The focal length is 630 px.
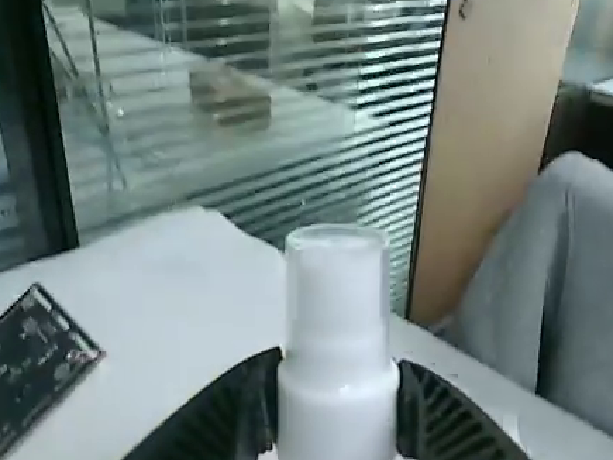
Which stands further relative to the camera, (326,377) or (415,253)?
(415,253)

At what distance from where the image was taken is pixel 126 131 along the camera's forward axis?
760 millimetres

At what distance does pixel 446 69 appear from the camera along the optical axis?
1.08m

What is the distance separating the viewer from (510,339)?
57.6 cm

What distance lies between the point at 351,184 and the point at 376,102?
140 millimetres

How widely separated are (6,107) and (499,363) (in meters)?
0.53

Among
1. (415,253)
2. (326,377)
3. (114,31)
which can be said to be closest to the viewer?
(326,377)

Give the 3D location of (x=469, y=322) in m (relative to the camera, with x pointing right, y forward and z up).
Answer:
(0.161, 0.613, -0.091)

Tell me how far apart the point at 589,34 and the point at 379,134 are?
0.73 meters

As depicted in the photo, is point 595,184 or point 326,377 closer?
point 326,377

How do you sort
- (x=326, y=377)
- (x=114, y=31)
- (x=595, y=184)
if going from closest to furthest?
(x=326, y=377) < (x=595, y=184) < (x=114, y=31)

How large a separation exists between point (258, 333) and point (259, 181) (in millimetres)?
358

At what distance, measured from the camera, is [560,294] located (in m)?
0.55

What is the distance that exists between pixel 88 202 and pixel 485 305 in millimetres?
464

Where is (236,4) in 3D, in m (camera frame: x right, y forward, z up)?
(-0.083, 0.799, 0.270)

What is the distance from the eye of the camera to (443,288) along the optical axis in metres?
1.35

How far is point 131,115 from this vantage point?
0.76 metres

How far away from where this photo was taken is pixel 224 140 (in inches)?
34.05

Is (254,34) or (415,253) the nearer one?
(254,34)

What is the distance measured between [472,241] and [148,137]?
81.0 centimetres

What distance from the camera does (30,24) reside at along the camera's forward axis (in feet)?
2.06

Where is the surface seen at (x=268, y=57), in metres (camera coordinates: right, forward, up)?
(-0.049, 0.863, 0.227)

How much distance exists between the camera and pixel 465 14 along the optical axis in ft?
3.48
